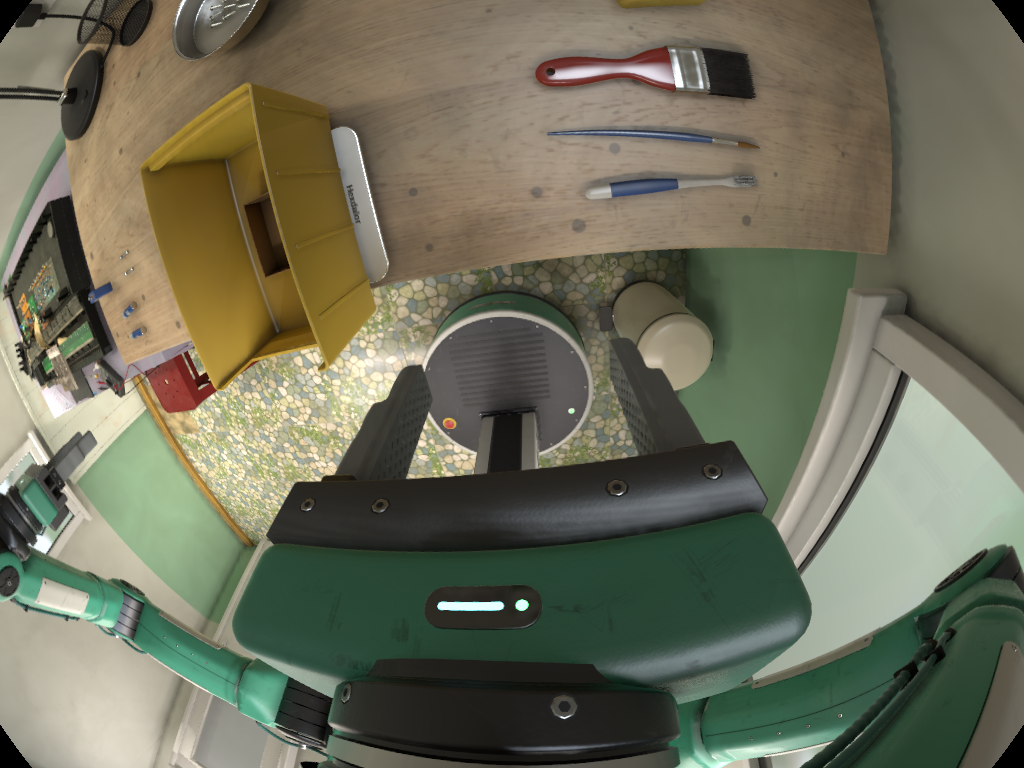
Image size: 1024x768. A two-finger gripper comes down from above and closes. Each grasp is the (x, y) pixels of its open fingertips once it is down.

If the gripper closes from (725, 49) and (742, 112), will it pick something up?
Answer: No

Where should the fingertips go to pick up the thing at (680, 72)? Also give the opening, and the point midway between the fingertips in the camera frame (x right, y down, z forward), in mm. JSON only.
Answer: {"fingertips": [[644, 41], [657, 101]], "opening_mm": 66, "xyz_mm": [132, -296, 244]}

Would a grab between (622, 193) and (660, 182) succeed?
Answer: No

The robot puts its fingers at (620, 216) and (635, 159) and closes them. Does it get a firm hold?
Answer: Yes

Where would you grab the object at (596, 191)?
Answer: [[671, 166], [675, 200]]

